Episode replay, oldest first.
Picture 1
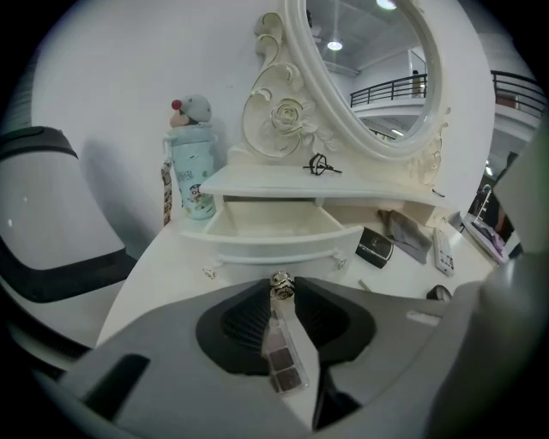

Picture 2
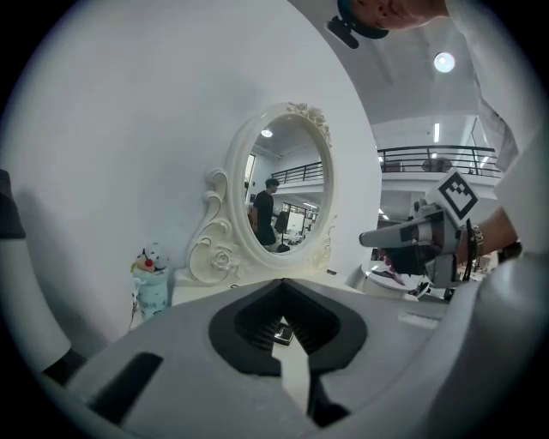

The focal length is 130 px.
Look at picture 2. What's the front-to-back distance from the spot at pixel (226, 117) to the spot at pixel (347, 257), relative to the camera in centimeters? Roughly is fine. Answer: 57 cm
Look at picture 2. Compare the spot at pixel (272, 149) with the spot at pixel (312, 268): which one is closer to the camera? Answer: the spot at pixel (272, 149)
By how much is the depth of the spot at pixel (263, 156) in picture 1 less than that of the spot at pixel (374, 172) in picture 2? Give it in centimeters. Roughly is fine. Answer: 99 cm
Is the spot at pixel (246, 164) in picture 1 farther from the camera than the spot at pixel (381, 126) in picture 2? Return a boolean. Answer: false
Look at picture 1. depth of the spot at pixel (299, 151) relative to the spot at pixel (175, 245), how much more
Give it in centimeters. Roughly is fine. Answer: 7 cm
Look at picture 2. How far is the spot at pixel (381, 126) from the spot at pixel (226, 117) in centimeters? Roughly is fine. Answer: 523 cm
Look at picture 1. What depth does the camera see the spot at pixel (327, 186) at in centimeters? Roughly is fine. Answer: 18 cm
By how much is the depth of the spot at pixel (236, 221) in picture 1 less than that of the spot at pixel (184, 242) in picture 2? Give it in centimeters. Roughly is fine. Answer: 11 cm
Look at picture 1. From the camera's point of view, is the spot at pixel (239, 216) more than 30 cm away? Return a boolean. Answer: false
